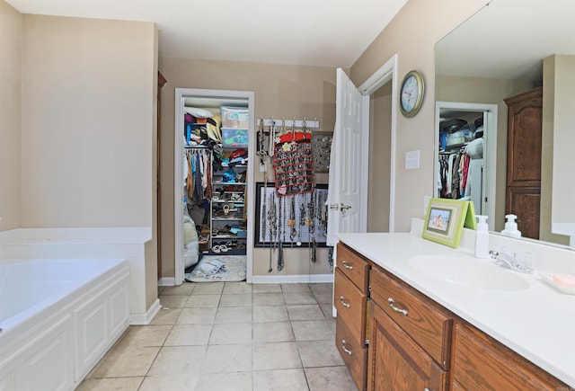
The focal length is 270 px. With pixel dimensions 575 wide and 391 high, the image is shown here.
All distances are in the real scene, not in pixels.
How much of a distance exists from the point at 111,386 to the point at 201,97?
107 inches

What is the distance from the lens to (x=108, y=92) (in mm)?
2357

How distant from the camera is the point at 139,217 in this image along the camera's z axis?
242 cm

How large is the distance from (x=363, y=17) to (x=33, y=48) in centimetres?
275

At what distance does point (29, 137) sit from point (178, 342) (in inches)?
82.5

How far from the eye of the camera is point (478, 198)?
1393 mm

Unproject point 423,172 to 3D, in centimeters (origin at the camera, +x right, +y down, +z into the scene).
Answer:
(92, -16, 185)

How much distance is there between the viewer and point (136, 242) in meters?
2.29

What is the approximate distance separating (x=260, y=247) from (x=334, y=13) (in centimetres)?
244

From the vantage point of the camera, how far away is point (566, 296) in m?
0.84

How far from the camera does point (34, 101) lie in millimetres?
2293

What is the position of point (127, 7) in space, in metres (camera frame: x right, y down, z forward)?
(-1.28, -1.50, 2.19)

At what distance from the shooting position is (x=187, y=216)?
13.6 feet

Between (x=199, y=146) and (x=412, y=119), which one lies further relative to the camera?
(x=199, y=146)

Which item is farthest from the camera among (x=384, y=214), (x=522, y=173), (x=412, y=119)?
(x=384, y=214)

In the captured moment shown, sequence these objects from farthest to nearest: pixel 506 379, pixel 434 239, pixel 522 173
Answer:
pixel 434 239 > pixel 522 173 > pixel 506 379

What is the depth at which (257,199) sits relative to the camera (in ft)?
10.6

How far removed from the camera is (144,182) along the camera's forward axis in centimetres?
241

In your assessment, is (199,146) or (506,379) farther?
(199,146)

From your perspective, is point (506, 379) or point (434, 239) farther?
point (434, 239)

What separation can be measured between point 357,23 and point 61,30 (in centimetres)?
250

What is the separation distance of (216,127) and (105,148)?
224 cm

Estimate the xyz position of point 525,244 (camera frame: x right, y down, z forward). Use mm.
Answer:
(980, 204, 1134)
